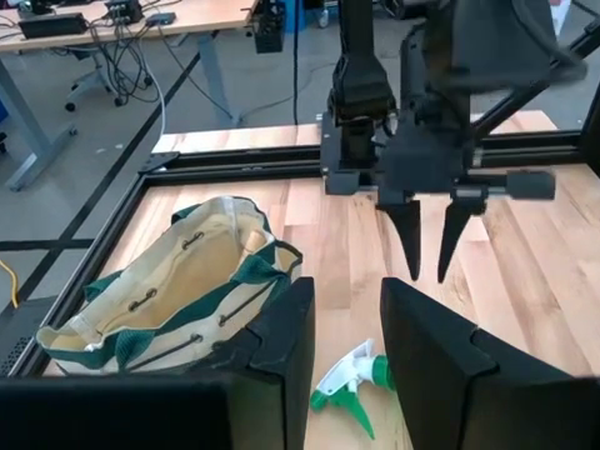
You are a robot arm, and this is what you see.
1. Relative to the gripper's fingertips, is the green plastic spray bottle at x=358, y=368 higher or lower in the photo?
lower
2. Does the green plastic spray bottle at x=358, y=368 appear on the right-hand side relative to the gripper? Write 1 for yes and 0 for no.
1
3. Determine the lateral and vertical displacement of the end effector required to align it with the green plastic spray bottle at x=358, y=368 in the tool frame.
right by 3 centimetres / down by 21 centimetres
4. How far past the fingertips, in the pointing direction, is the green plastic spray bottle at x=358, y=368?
~23 centimetres
